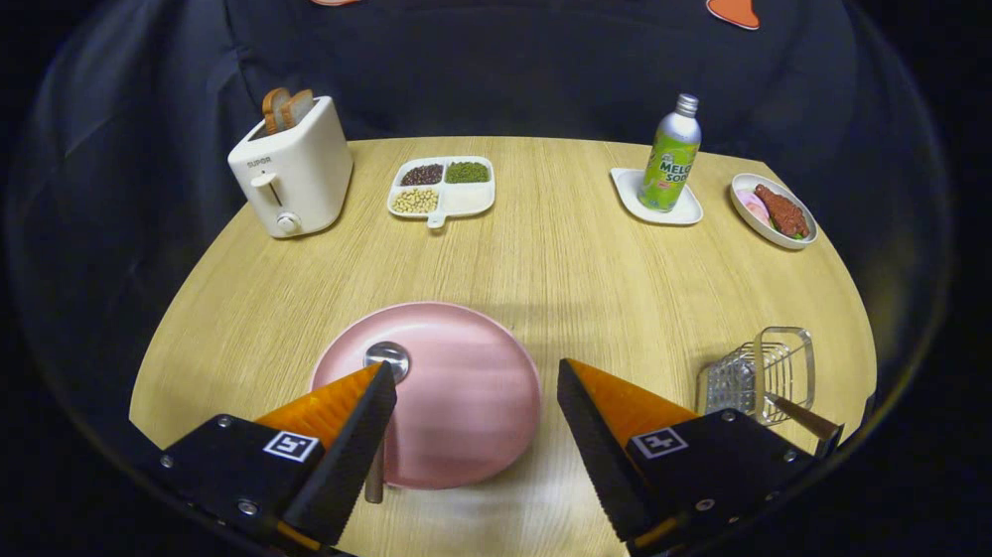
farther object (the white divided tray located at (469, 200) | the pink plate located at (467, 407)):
The white divided tray
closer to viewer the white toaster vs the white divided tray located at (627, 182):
The white toaster
